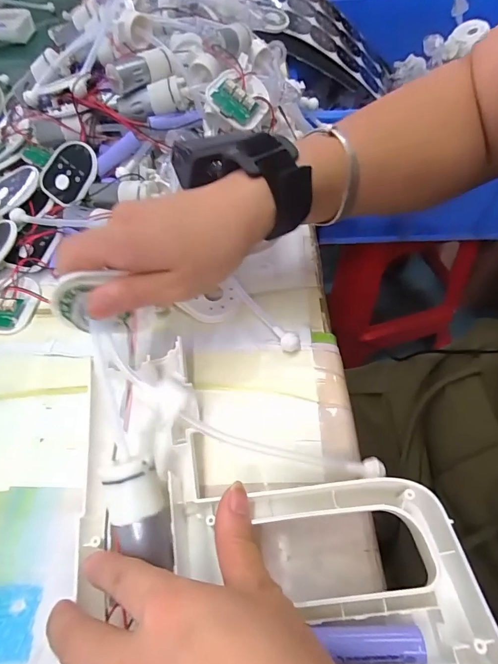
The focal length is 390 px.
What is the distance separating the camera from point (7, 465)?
24.5cm

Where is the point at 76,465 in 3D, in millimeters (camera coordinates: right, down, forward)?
(-109, 86, 243)

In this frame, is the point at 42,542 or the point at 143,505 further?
the point at 42,542

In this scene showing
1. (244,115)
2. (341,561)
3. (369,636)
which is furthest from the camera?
(244,115)

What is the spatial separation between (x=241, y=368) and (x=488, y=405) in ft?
0.631

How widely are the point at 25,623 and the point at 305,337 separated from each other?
0.235 m

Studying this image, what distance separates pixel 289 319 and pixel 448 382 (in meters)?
0.151

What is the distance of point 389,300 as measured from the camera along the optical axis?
45.98 inches

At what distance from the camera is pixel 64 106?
0.369 meters

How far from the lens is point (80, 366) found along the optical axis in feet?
0.936

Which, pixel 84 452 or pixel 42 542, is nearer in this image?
pixel 42 542

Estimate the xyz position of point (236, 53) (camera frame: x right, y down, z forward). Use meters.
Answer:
(-0.012, -0.264, 0.384)

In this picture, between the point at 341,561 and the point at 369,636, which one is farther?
the point at 341,561

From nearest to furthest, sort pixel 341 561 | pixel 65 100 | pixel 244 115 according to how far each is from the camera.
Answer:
pixel 341 561, pixel 244 115, pixel 65 100

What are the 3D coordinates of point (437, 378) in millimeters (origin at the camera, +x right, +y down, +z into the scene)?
(167, 42, 346)

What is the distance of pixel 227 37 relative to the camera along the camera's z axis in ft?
1.205

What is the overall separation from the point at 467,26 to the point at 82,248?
770 mm

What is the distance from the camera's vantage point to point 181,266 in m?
0.208

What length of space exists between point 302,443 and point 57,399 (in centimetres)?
17.2

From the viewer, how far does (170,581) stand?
14.6 centimetres

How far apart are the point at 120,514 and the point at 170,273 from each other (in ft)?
0.403

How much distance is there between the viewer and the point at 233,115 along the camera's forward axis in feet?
1.106

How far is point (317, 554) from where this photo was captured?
0.669 ft
